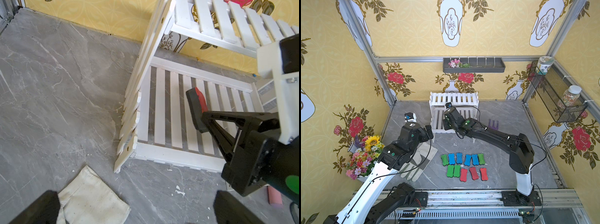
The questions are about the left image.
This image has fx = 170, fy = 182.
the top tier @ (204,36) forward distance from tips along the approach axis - 0.148 m
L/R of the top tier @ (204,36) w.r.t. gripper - Right
